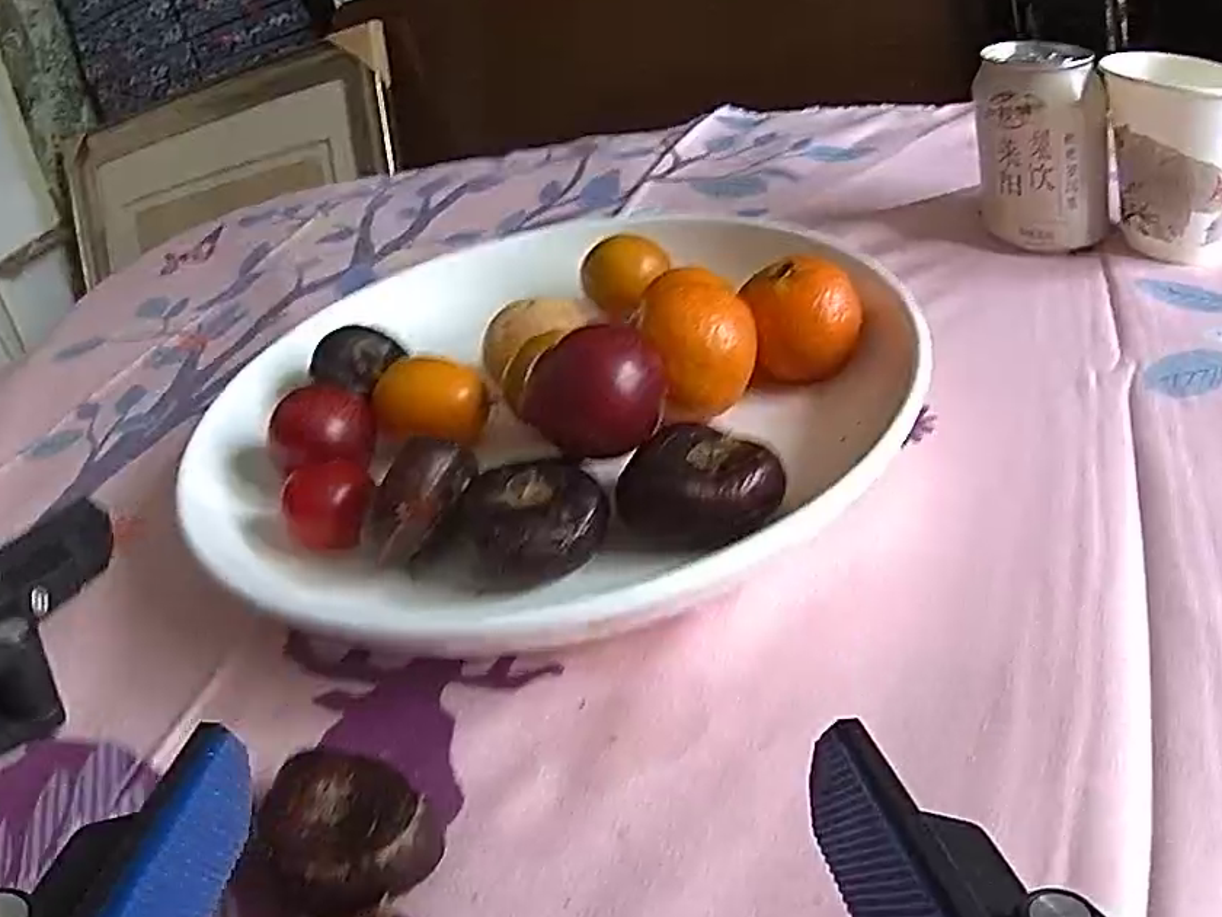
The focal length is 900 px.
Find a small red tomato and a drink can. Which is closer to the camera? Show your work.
Small red tomato: at (322, 502), depth ≈ 26.8 cm
Drink can: at (1033, 89), depth ≈ 30.8 cm
Comparison: 26.8 < 30.8
Closer to the camera: small red tomato
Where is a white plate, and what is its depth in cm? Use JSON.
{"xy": [838, 431], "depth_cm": 26.6}
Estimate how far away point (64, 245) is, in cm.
145.0
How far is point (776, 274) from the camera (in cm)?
28.3
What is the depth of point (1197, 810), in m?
0.142
